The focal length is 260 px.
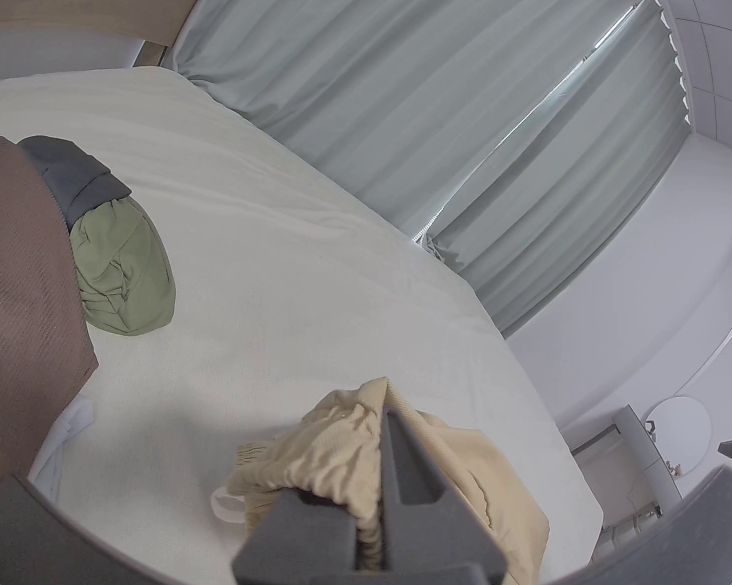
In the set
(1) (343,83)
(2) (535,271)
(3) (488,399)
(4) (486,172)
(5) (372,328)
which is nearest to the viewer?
(5) (372,328)

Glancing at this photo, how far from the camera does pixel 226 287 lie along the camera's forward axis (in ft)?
0.925

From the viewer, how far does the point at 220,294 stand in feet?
0.883

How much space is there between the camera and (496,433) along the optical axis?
1.579 feet

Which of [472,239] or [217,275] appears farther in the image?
[472,239]

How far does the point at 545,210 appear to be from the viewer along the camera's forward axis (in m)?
1.353

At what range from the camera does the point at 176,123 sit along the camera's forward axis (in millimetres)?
424

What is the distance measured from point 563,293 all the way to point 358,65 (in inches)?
83.82

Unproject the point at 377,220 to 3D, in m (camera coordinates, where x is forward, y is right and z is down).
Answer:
(1.099, 0.052, -0.315)

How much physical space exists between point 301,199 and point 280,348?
473mm

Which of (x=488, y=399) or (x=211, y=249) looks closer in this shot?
(x=211, y=249)

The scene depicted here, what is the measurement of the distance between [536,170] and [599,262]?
1154mm

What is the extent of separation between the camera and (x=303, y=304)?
363mm

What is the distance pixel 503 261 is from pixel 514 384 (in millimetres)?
1008

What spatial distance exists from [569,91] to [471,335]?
1356mm

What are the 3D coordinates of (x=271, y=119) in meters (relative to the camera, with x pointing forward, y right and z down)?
(0.867, -0.384, -0.695)

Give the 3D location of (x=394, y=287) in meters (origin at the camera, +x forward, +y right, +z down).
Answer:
(0.654, 0.073, -0.013)

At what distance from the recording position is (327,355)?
328 millimetres

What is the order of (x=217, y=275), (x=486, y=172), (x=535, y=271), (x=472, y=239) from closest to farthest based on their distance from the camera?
1. (x=217, y=275)
2. (x=486, y=172)
3. (x=472, y=239)
4. (x=535, y=271)

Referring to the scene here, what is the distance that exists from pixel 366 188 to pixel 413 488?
1219 mm

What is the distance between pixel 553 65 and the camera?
0.791m

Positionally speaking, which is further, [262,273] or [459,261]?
[459,261]

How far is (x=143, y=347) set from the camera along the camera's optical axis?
0.173 metres
